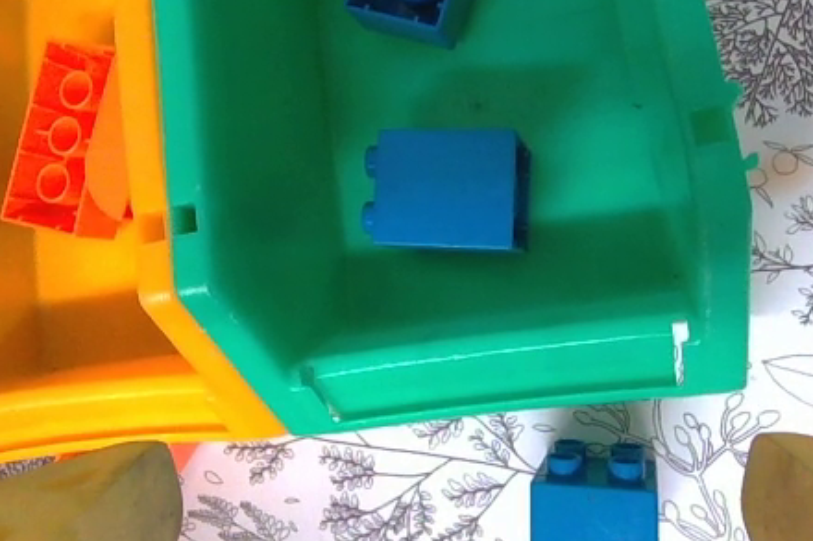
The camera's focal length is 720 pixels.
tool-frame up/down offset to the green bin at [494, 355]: 3.7 centimeters down
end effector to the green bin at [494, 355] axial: 7.2 centimeters
